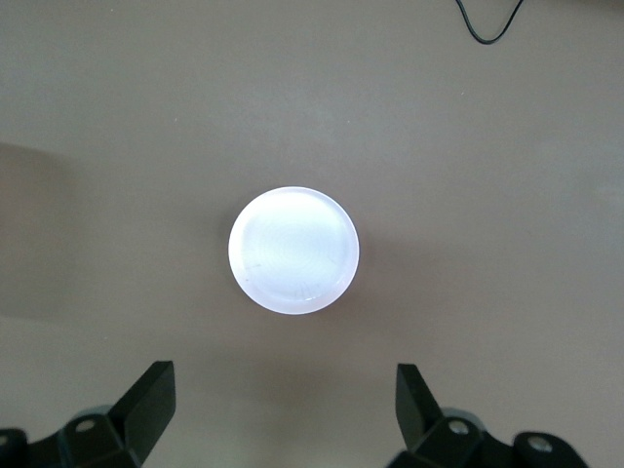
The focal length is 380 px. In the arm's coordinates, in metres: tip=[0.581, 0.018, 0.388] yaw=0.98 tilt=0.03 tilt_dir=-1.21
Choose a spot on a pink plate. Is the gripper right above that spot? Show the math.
Pink plate: at (293, 249)
Where the gripper would land: (309, 239)
Error right in the picture ≈ -0.022 m
Error up in the picture ≈ -0.014 m
Picture right, in the arm's axes = (cos(yaw), sin(yaw)) = (cos(0.98), sin(0.98)) = (0.557, 0.830)
Picture up, in the arm's axes = (-sin(yaw), cos(yaw)) = (-0.830, 0.557)
Move = error right · picture right + error up · picture up = -0.022 · (0.557, 0.830) + (-0.014) · (-0.830, 0.557) = (-0.001, -0.026) m
Target = tip + move = (0.581, 0.018) + (-0.001, -0.026) = (0.580, -0.008) m
Length of the move = √((-0.001)² + (-0.026)²) = 0.026 m
Lined up (within 0.02 m)? 0.026 ≥ 0.02, so no
